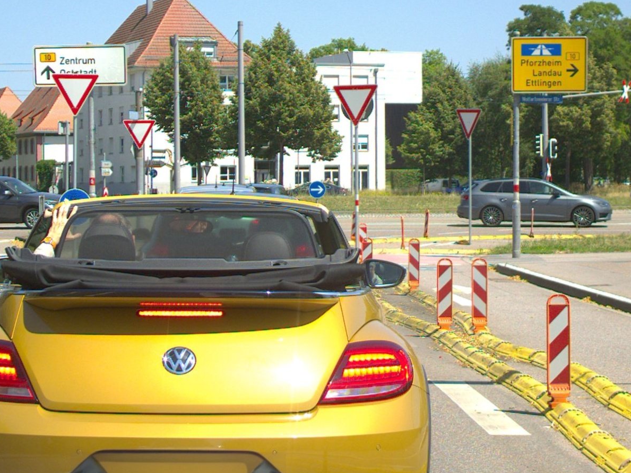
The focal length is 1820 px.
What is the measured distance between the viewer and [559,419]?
11.7 metres

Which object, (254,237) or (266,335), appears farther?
(254,237)

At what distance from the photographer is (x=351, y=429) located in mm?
6036

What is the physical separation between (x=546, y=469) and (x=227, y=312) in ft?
13.6

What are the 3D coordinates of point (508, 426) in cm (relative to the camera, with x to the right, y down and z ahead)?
(121, 118, 1144)

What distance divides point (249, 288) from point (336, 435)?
0.65 meters

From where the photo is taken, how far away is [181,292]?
6219 millimetres

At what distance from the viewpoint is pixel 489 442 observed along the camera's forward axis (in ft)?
35.1

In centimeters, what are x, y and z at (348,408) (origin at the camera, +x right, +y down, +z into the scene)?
(11, 56, 601)

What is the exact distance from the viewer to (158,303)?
6.18 m

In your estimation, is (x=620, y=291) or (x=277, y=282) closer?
(x=277, y=282)

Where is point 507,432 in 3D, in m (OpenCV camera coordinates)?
(1.17, 1.19, 11.17)

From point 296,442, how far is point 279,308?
50 cm

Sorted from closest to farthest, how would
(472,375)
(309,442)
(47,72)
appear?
(309,442) < (472,375) < (47,72)

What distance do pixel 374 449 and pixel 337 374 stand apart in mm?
281

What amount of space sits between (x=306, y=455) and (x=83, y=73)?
30.5 meters

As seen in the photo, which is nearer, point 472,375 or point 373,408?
point 373,408

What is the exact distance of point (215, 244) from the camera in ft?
24.0

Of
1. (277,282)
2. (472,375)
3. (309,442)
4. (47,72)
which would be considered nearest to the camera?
(309,442)

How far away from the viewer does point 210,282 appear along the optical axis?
6.32m

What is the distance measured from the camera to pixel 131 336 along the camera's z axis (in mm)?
6086

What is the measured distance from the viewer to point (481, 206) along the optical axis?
53596mm

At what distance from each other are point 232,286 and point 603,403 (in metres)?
7.03
